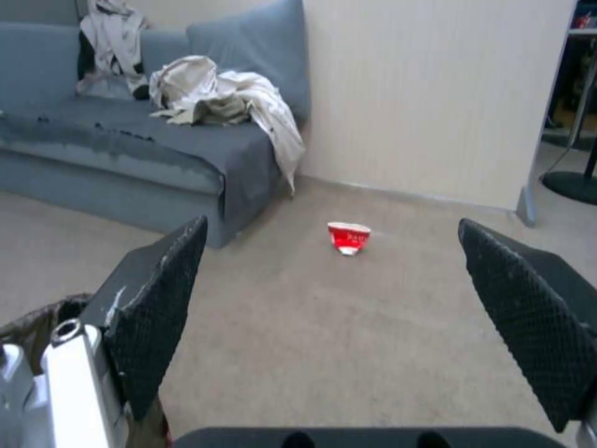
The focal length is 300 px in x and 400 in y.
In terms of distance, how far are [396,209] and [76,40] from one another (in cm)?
184.7

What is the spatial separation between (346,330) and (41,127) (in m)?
1.33

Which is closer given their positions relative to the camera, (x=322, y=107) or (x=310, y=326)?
(x=310, y=326)

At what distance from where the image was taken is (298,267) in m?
1.06

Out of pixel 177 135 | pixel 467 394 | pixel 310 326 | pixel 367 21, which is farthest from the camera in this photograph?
pixel 367 21

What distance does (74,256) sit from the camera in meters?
1.08

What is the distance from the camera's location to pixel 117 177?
119.3 centimetres

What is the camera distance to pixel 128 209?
122.9 centimetres

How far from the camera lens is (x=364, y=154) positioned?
1600mm

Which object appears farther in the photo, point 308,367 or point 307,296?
point 307,296

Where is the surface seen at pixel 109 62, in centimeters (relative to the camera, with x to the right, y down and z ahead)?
(-104.7, -70.0, 167.7)

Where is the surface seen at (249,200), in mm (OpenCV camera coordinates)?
(-190, -86, 1173)

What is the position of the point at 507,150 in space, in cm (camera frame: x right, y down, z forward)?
(96.1, -27.7, 140.1)

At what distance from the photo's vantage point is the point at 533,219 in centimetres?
136.1

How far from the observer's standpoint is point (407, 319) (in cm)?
87.9

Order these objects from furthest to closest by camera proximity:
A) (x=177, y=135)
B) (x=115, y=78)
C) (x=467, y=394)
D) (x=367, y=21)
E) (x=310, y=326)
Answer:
(x=115, y=78)
(x=367, y=21)
(x=177, y=135)
(x=310, y=326)
(x=467, y=394)

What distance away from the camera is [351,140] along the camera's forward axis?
1.60 meters

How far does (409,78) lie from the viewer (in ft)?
4.71

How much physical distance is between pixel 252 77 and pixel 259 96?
11.4cm

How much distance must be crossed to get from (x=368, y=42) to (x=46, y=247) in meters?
1.48

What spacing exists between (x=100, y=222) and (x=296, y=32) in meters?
1.07

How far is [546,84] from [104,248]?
6.066 ft
